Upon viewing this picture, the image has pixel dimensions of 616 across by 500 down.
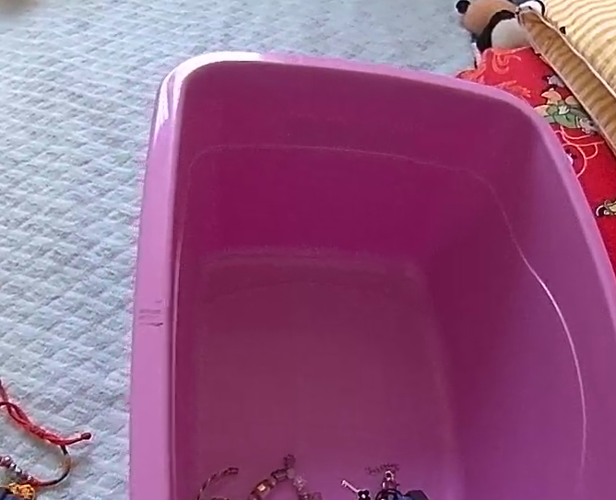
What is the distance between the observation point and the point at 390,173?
0.405 meters

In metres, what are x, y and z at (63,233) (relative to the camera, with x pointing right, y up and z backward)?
(-0.195, 0.018, -0.426)

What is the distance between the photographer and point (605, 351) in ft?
0.936

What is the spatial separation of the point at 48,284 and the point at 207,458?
0.182 meters

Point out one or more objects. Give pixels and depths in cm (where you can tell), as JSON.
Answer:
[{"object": "pink plastic tub", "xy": [148, 321], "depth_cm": 22.2}, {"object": "red cord bracelet", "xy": [29, 446]}]

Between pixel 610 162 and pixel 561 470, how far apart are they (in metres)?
0.205

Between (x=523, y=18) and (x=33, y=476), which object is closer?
(x=33, y=476)

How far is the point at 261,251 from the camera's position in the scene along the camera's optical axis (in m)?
0.460

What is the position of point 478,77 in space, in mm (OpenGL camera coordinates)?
(153, 155, -471)

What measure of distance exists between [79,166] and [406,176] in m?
0.274

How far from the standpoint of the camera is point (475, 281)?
0.424 m

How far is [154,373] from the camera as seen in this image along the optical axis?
0.693ft

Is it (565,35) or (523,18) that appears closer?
(565,35)

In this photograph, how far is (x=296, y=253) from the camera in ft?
1.534

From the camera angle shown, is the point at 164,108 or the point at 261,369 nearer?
the point at 164,108

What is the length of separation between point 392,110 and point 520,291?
146mm

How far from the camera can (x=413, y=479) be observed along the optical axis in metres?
0.398

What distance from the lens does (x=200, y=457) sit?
1.207ft
